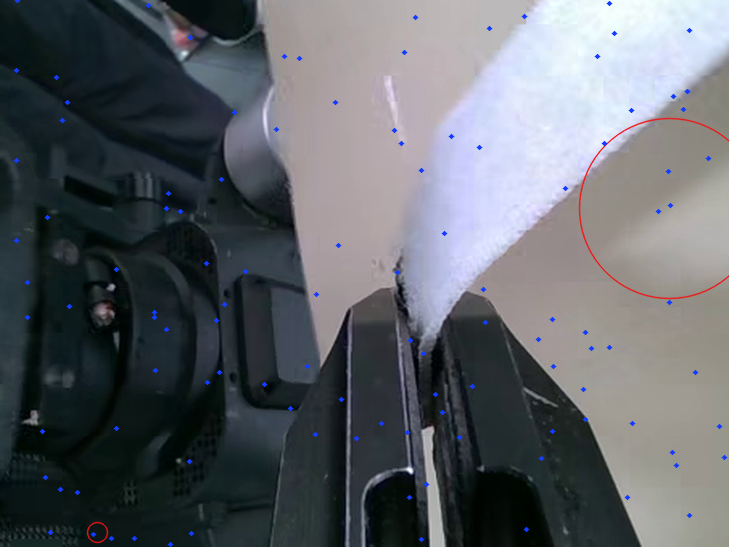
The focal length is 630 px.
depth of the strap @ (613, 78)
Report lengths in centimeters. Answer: Approximately 6.9 centimetres.
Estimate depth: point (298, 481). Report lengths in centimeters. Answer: It's 6.5 centimetres away.
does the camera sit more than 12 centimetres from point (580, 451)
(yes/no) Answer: no
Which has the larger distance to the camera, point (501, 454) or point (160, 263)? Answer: My answer is point (160, 263).
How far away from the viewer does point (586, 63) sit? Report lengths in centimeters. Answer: I'd estimate 6.9 centimetres.
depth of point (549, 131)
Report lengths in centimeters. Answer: It's 7.1 centimetres away.
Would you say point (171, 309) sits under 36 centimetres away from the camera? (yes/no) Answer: yes
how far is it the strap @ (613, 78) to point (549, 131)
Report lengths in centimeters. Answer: Estimated: 0.9 centimetres.
